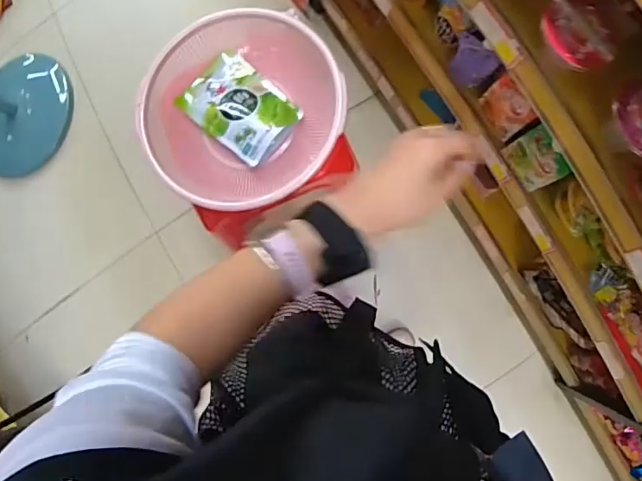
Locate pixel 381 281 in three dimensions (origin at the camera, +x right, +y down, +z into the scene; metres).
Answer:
(0.147, 0.100, 1.289)

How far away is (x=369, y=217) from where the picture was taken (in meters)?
0.402

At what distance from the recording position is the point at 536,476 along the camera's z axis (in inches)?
13.70

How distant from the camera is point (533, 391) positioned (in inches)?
50.11

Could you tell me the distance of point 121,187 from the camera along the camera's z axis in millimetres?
1329

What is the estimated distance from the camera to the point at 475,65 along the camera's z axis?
2.485 ft

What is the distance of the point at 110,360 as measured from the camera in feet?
0.985

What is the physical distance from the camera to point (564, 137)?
1.899 feet

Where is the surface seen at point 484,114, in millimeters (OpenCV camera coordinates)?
(262, -207, 819)

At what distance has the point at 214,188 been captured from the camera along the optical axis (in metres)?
0.854

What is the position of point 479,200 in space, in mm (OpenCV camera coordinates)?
(348, -90, 1139)

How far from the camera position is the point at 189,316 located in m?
0.359
